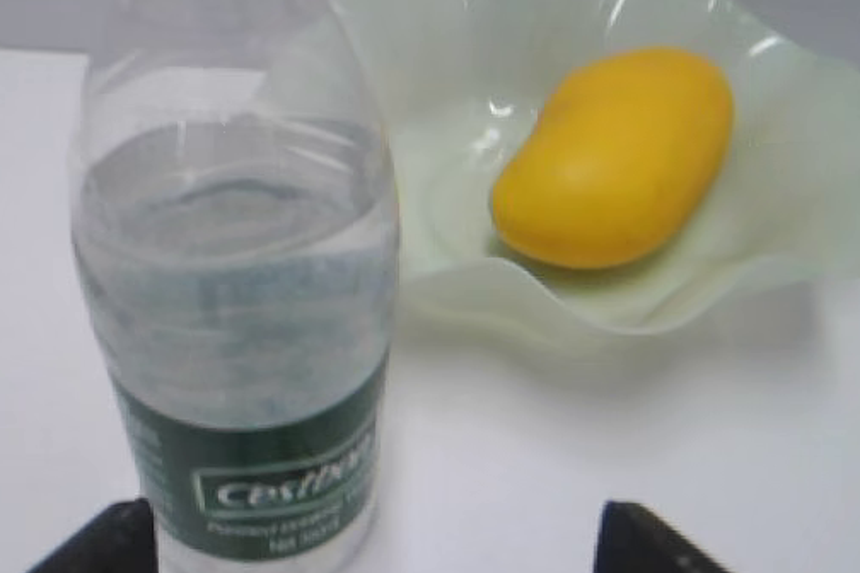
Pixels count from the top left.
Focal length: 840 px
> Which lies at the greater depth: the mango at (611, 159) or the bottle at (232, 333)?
mango
